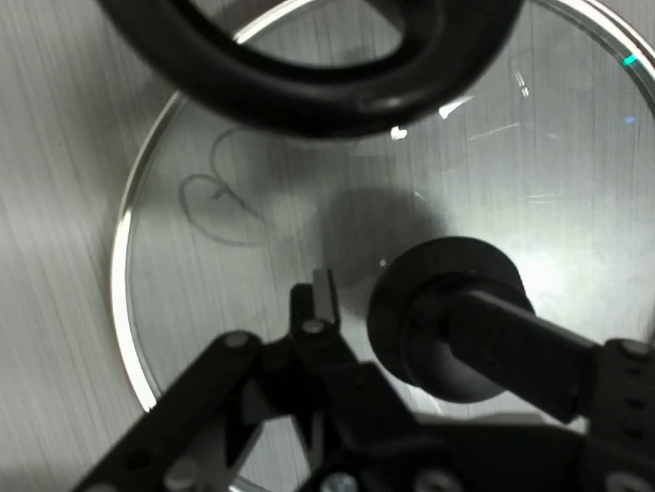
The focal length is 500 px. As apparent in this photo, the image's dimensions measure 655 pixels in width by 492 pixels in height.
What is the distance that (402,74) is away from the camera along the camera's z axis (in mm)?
84

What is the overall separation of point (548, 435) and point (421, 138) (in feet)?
0.430

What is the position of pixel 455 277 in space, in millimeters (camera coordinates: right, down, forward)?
(42, 10, 168)

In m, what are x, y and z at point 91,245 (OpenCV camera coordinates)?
(-0.092, 0.000, 0.191)

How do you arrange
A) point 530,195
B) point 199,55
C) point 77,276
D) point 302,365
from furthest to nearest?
1. point 530,195
2. point 77,276
3. point 302,365
4. point 199,55

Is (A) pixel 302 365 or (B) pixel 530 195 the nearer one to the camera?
(A) pixel 302 365

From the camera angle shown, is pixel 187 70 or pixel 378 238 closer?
pixel 187 70

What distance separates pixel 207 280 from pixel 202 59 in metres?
0.136

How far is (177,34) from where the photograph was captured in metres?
0.074

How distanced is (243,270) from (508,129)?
121 mm

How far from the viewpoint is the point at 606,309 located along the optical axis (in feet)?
0.769

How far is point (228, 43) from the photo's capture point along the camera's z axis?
7.7cm

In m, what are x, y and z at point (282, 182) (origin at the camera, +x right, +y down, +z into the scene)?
(-0.018, -0.025, 0.196)

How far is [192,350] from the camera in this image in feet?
0.683

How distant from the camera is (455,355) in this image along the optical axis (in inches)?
6.55

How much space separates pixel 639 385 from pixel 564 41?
14.5cm

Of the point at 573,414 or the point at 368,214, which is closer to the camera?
the point at 573,414

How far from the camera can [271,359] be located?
0.121 meters

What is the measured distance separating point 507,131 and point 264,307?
0.122 meters

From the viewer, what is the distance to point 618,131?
8.37 inches

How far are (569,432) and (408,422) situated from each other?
2.7cm

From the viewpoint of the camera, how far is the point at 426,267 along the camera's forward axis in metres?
0.175

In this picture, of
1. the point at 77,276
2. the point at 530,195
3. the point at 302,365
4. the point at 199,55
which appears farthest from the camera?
the point at 530,195
